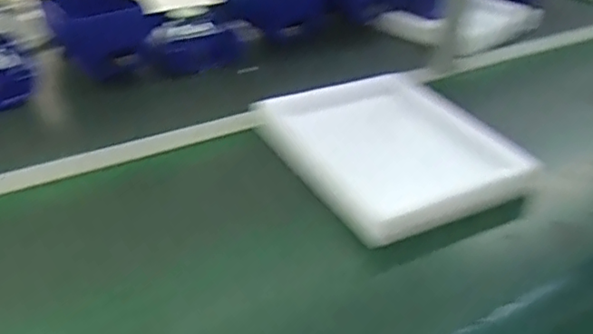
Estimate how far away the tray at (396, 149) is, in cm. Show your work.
Opposite edges: (285, 163), (541, 163)
Actual size: about 39.6 cm
Size in the image = 541 - 285 = 256 px
Focal length: about 610 px
Depth = focal length * actual size / size in the image = 610 * 39.6 / 256 = 94.4 cm
